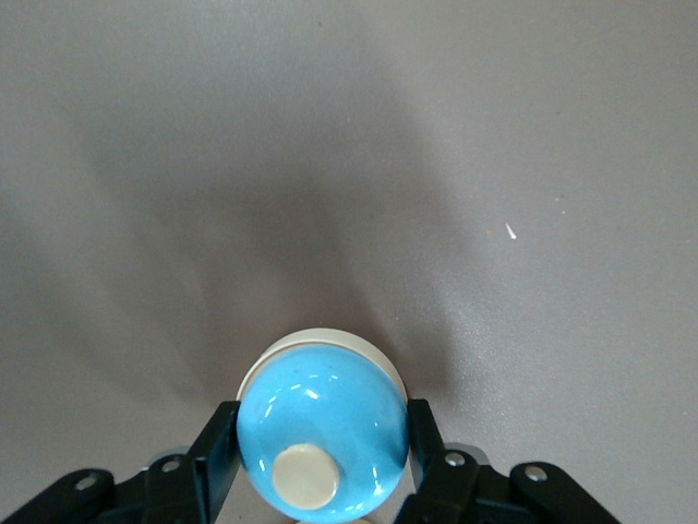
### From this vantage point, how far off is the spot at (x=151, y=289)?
0.162 meters

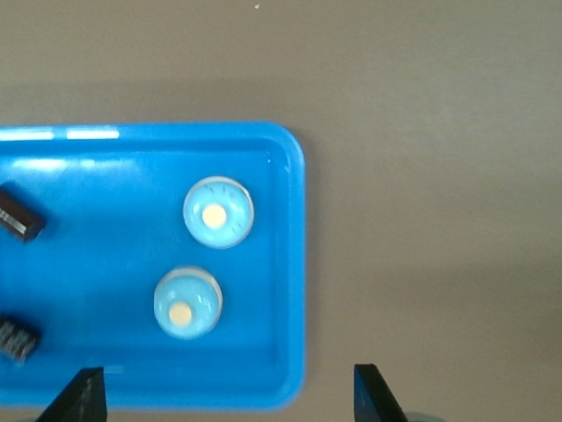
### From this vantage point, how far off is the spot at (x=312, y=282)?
0.409 meters

